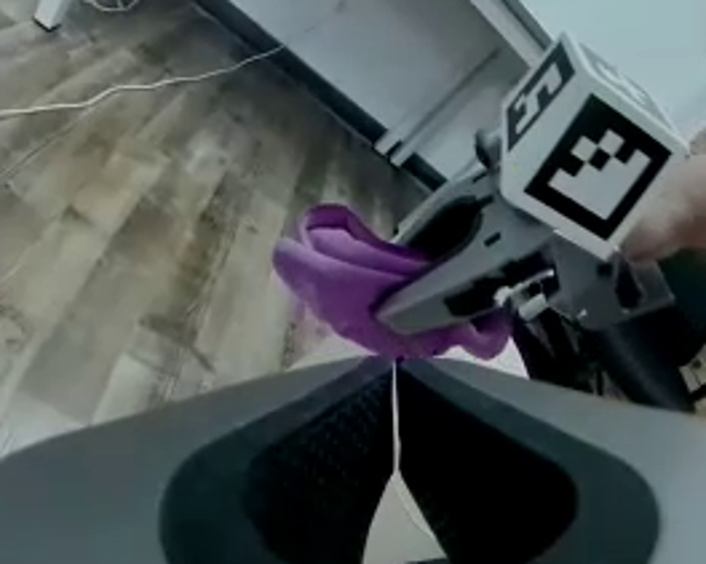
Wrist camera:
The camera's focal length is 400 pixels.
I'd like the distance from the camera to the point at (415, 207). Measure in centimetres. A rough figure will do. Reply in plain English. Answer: Seen from the camera, the point at (415, 207) lies at a depth of 163 centimetres.
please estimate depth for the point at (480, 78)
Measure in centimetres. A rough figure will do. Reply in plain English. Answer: Looking through the camera, the point at (480, 78) is about 144 centimetres away.
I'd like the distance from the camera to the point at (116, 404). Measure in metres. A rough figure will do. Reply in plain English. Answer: The depth of the point at (116, 404) is 0.54 metres.
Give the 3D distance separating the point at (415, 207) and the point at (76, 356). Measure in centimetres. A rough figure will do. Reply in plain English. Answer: The straight-line distance between the point at (415, 207) and the point at (76, 356) is 135 centimetres.
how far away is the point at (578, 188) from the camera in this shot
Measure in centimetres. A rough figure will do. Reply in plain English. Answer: The point at (578, 188) sits 15 centimetres from the camera.
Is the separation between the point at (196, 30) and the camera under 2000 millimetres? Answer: Yes
